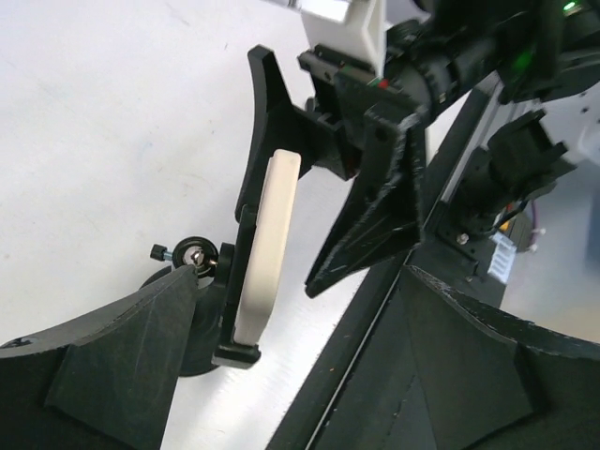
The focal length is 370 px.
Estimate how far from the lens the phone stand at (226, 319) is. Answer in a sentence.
The phone stand at (226, 319) appears at a camera distance of 19.3 centimeters.
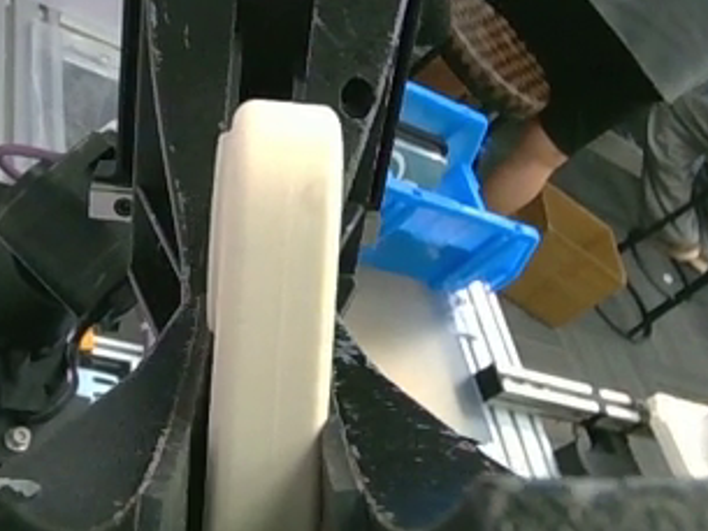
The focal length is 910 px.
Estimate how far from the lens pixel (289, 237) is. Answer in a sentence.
Pixel (289, 237) appears at a camera distance of 10.0 centimeters.
